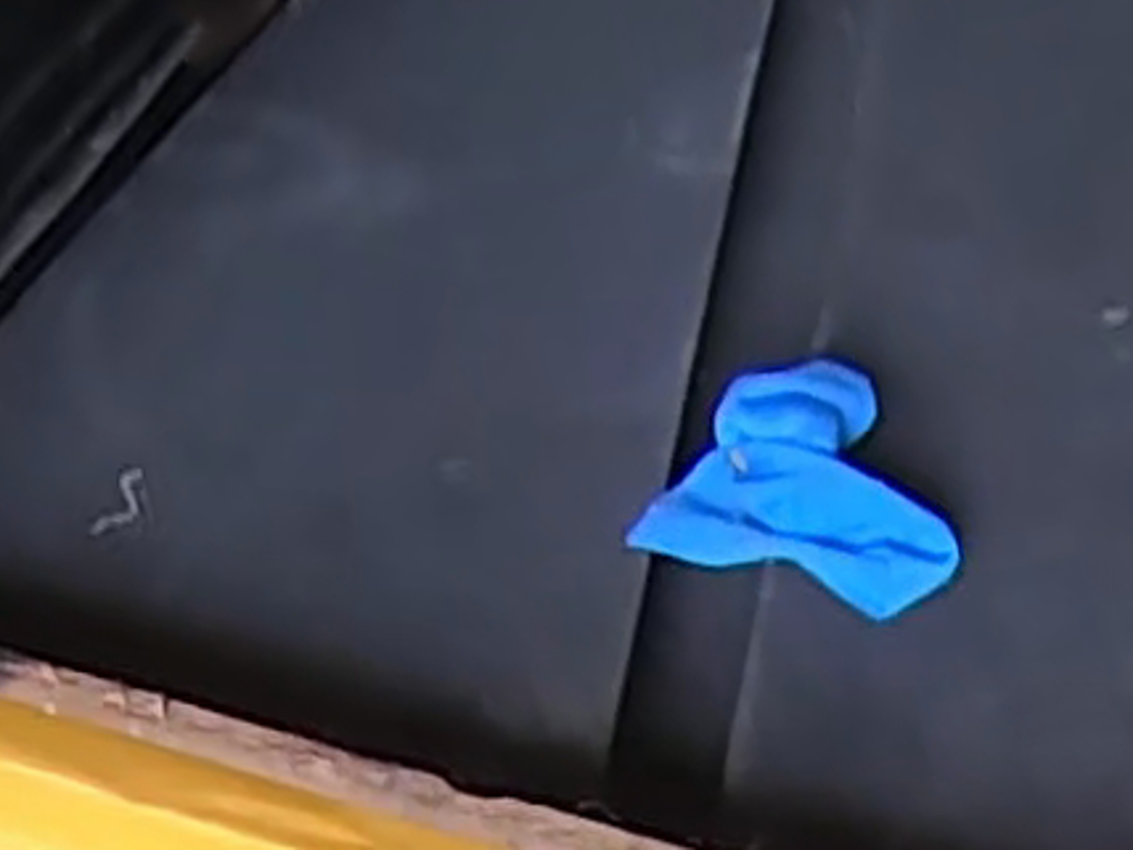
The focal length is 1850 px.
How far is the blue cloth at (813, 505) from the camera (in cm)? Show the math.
Endpoints: (659, 494), (950, 579)
Actual span ≈ 9.1 cm
Apparent span = √((950 - 659)² + (579 - 494)²) = 303 px
Distance = focal length · actual span / apparent span = 1850 · 9.1 / 303 = 55.6 cm
